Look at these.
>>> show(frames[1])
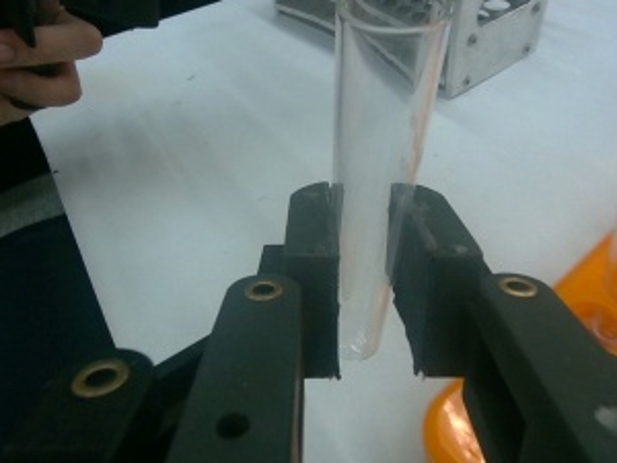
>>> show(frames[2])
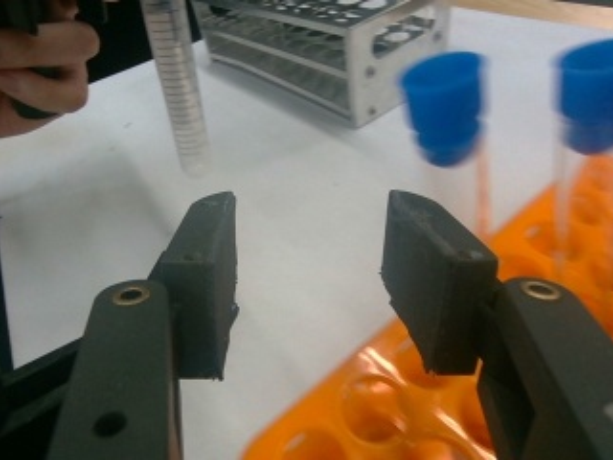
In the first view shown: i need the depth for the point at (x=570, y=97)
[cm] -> It's about 30.2 centimetres away.
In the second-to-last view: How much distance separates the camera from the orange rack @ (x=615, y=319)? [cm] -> 13.9 centimetres, roughly.
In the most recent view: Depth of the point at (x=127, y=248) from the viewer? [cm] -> The camera is 26.2 centimetres from the point at (x=127, y=248).
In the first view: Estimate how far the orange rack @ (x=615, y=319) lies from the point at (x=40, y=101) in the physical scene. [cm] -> I'd say 30.6 centimetres.
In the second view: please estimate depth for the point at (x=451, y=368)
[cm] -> Depth: 8.5 centimetres.
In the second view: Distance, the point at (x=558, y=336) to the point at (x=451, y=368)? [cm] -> Around 2.7 centimetres.
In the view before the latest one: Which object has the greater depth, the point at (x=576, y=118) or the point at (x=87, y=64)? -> the point at (x=87, y=64)
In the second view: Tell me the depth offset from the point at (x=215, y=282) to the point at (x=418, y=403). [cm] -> Roughly 4.2 centimetres farther from the camera.
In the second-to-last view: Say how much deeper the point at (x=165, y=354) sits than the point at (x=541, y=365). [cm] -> 15.8 centimetres more distance.
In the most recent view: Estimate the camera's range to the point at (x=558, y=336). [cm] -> Estimated at 6.3 centimetres.
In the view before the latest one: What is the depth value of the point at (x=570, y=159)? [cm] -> It's 26.1 centimetres away.
